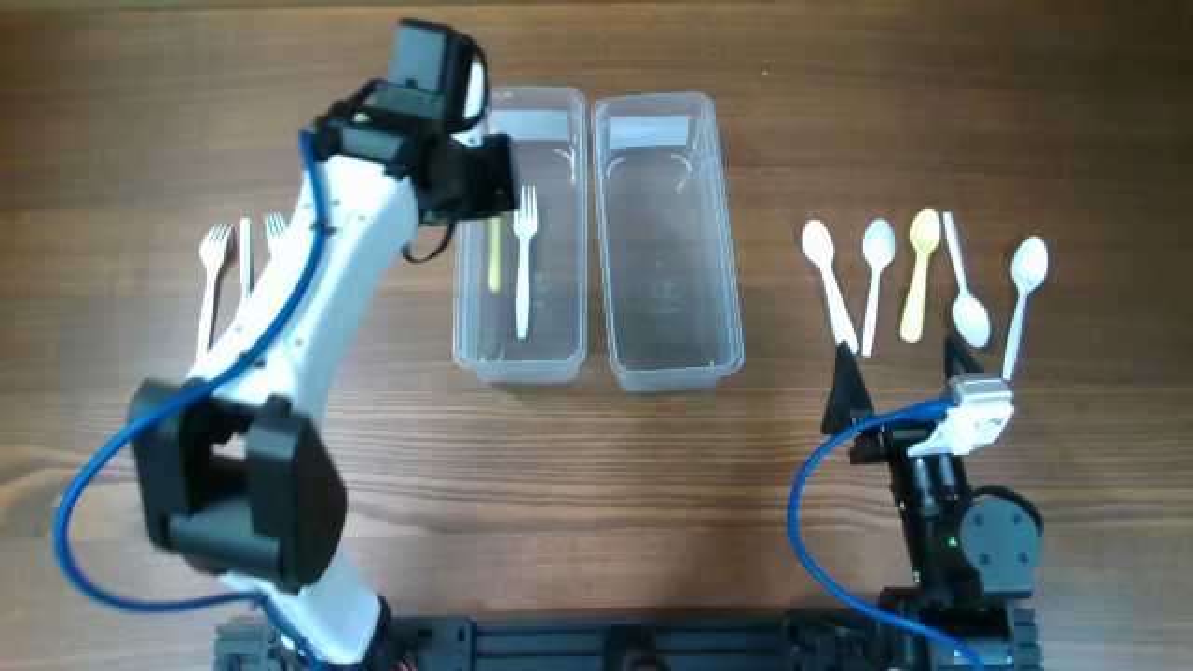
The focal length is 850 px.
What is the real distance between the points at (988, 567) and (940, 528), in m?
0.050
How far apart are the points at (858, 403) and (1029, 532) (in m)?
0.154
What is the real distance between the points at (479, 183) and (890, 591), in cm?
48.6
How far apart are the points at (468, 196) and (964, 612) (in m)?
0.511
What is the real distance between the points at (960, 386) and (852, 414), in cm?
13.7
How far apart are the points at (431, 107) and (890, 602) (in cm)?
54.3
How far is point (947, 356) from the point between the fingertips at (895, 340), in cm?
5.1
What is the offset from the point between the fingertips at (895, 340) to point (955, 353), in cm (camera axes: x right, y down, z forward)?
5.0, 1.1, -0.5
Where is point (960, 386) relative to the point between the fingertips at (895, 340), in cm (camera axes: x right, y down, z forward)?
6.0, 4.1, 0.6
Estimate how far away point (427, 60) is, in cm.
59.9
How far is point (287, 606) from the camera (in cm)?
54.9
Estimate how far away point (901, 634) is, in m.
0.651
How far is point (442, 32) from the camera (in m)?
0.597
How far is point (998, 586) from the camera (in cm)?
57.8
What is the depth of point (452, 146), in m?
0.595
